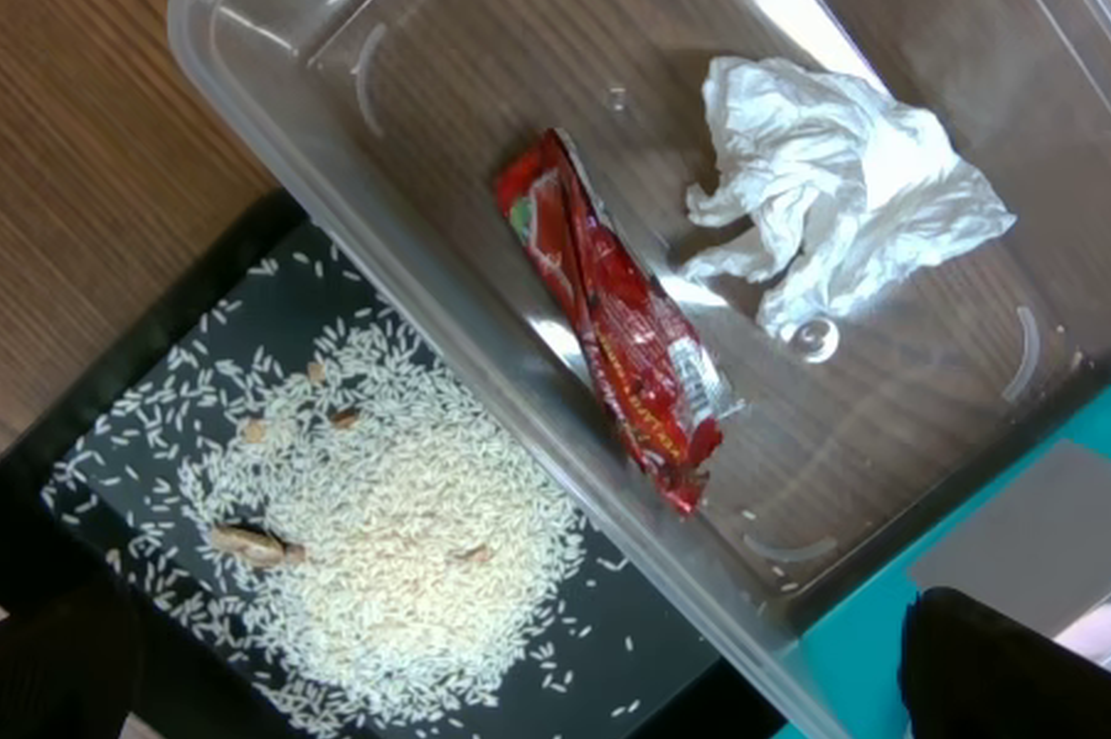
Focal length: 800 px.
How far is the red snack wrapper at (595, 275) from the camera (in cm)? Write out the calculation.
Actual span ≈ 12.9 cm
Opposite edges: (525, 152), (701, 460)
Apparent span = √((701 - 525)² + (460 - 152)²) = 355 px
Distance from the camera = focal length · actual span / apparent span = 800 · 12.9 / 355 = 29.1 cm
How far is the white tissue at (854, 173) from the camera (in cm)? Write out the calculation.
Actual span ≈ 7.8 cm
Opposite edges: (834, 316), (868, 84)
Apparent span = √((868 - 834)² + (316 - 84)²) = 234 px
Distance from the camera = focal length · actual span / apparent span = 800 · 7.8 / 234 = 26.7 cm
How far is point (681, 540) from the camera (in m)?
0.265
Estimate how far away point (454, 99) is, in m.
0.286
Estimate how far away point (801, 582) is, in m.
0.335
